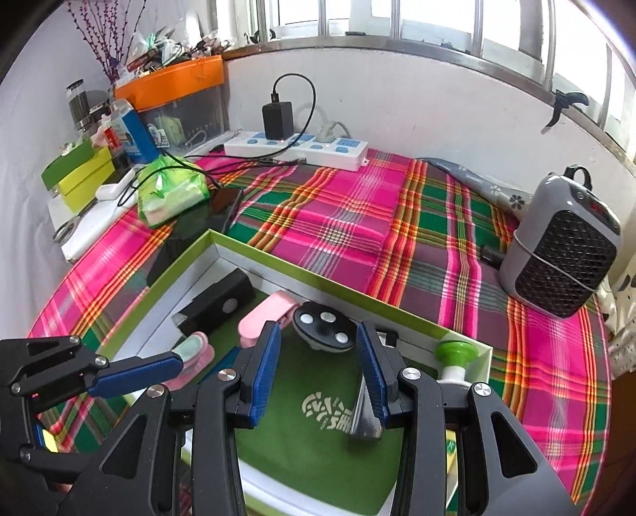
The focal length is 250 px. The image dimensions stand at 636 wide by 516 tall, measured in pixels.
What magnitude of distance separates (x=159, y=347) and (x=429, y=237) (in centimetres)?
27.8

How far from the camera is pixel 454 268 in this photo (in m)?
0.21

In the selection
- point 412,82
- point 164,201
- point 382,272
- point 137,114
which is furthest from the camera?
point 137,114

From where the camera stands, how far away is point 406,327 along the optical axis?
0.15m

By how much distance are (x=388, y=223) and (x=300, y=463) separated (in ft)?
0.78

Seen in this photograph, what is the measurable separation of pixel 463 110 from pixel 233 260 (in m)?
0.41

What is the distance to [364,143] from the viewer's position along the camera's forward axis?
355 mm

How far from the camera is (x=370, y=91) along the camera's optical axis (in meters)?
0.34

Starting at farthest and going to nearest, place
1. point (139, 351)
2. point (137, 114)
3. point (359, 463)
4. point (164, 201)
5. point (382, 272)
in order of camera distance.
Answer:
point (137, 114), point (164, 201), point (382, 272), point (139, 351), point (359, 463)

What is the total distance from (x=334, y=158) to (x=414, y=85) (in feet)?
0.65

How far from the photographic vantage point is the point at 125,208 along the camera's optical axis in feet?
1.04

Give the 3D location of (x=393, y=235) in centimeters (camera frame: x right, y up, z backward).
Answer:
(7.9, 3.2, -24.1)

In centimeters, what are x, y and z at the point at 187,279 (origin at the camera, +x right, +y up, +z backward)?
(-10.9, -1.1, -18.6)

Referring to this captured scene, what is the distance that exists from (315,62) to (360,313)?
0.45m

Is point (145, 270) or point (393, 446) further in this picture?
point (145, 270)

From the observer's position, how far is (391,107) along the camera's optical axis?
1.137 feet

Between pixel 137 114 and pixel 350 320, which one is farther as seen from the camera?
pixel 137 114

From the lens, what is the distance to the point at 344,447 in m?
0.12

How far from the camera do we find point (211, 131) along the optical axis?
19.05 inches

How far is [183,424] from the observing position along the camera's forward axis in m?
0.06

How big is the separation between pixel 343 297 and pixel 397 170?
0.27 metres

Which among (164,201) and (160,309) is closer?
(160,309)

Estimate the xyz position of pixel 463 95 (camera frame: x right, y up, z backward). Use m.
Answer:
(0.237, 0.275, -0.267)
